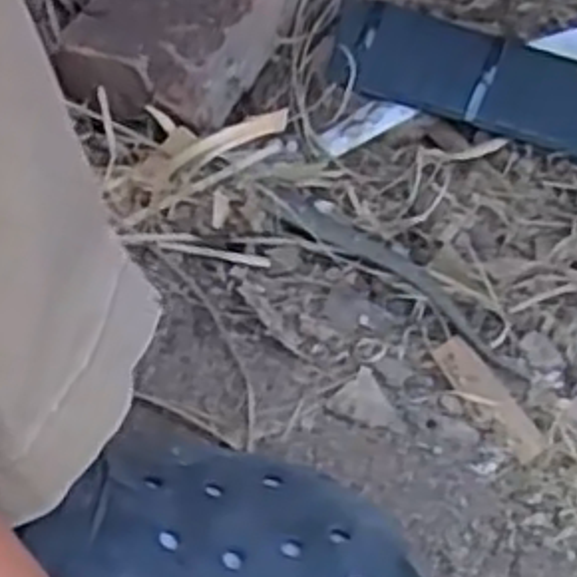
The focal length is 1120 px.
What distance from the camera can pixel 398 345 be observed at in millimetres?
525

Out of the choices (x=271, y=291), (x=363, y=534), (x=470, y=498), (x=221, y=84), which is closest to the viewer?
(x=363, y=534)

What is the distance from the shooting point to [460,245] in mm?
556

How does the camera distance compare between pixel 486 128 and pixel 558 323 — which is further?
pixel 486 128

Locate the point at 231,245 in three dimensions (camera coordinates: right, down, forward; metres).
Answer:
(-0.027, -0.020, 0.541)

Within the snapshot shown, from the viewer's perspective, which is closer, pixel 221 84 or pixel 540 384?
pixel 540 384

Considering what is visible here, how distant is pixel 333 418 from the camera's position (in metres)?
0.506

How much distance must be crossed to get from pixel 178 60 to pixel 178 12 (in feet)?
0.116

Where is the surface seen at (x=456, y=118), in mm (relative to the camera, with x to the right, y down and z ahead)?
(90, -91, 604)

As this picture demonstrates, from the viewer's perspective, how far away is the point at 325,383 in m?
0.517

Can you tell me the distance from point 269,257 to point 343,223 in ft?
0.143

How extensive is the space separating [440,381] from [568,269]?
8.5 centimetres

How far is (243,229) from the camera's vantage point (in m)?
0.543

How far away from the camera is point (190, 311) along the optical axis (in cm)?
54.1

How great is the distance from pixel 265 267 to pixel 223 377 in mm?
56

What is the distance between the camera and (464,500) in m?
0.480

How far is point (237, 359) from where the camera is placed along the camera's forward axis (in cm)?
52.8

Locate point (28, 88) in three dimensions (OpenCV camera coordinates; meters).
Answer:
(-0.065, -0.050, 0.289)

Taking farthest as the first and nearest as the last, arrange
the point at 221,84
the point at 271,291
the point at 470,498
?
the point at 221,84
the point at 271,291
the point at 470,498

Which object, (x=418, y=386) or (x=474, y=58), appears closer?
(x=418, y=386)

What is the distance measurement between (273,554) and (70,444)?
0.113m

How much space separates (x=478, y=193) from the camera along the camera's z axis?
57.5cm

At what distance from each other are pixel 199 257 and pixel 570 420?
0.624 feet
